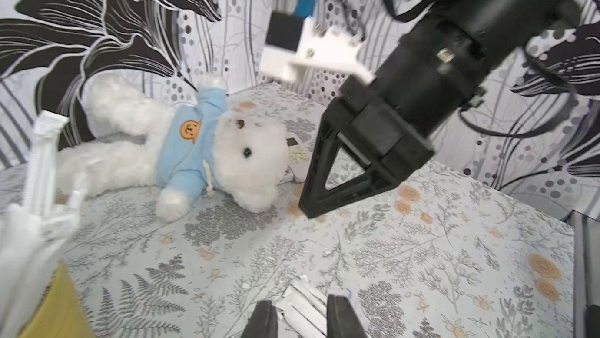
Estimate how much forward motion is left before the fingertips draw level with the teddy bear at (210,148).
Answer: Something like 30.1 centimetres.
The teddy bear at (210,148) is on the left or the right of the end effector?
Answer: From what I can see, left.
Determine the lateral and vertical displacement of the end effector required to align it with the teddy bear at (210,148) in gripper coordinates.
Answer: Move 12.2 centimetres left and 10.3 centimetres down.
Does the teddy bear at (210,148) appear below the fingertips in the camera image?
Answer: No.
